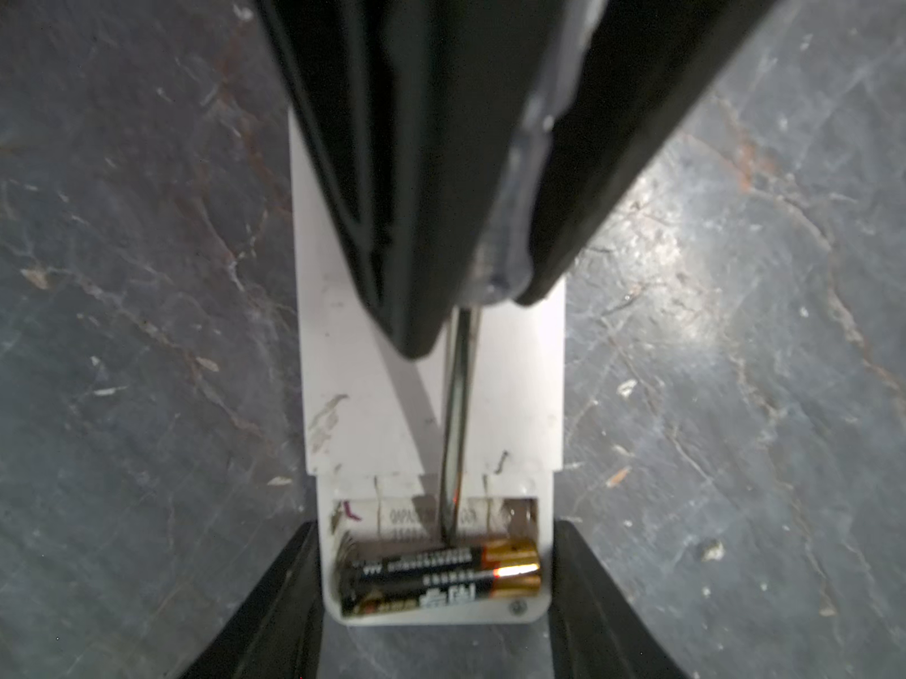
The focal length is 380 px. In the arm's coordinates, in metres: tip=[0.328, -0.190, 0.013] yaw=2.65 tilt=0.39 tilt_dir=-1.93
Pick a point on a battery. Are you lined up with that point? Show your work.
Battery: at (449, 576)
Spot straight below the gripper: (433, 547)
Error right in the image ≈ 0.004 m
Error up in the image ≈ 0.000 m
Image right, in the arm's axes = (cos(yaw), sin(yaw)) = (cos(2.65), sin(2.65)) = (-0.882, 0.472)
Image up, in the arm's axes = (-sin(yaw), cos(yaw)) = (-0.472, -0.882)
Move = error right × image right + error up × image up = 0.004 × (-0.882, 0.472) + 0.000 × (-0.472, -0.882) = (-0.004, 0.002) m
Goal = tip + move = (0.328, -0.190) + (-0.004, 0.002) = (0.324, -0.188) m
Distance to move = √((-0.004)² + 0.002²) = 0.004 m
Lined up (within 0.02 m)? 0.004 < 0.02, so yes
